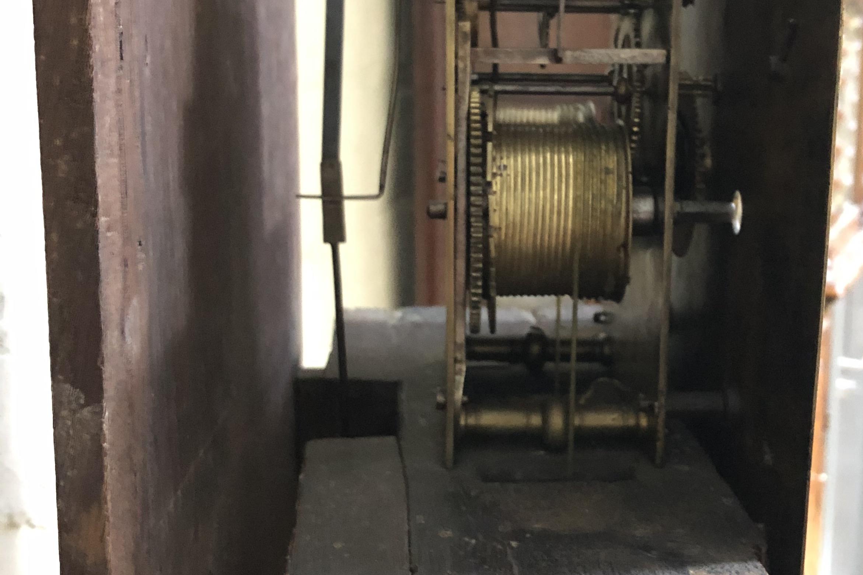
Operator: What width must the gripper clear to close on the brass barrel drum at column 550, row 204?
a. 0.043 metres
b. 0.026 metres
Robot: a.
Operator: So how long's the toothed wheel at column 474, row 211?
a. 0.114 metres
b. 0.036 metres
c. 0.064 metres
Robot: c.
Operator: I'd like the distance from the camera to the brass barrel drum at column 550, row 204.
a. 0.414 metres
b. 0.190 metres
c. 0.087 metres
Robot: a.
